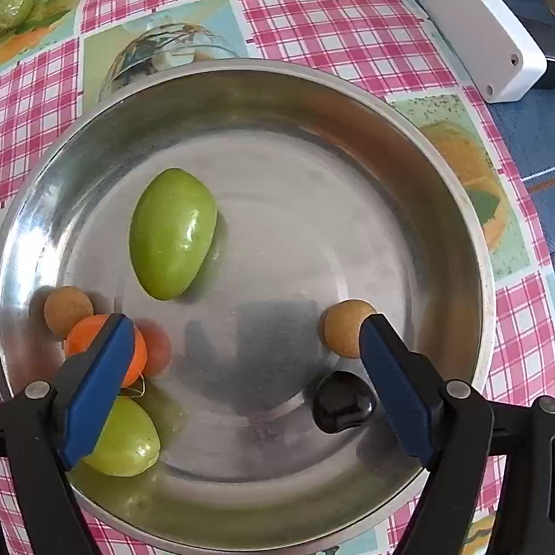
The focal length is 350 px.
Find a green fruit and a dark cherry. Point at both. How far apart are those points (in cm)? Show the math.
Green fruit: pixel (173, 234), depth: about 14.0 cm
Dark cherry: pixel (344, 403), depth: about 12.6 cm
Difference in the image plane: about 9.7 cm
Depth difference = 14.0 - 12.6 = 1.4 cm
Distance = sqrt(difference in the image plane^2 + depth difference^2) = sqrt(9.7^2 + 1.4^2) = 9.8 cm
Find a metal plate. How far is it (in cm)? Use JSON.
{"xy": [246, 68], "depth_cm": 16.1}
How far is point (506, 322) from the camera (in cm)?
14.3
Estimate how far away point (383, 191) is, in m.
0.162
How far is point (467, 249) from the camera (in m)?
0.128
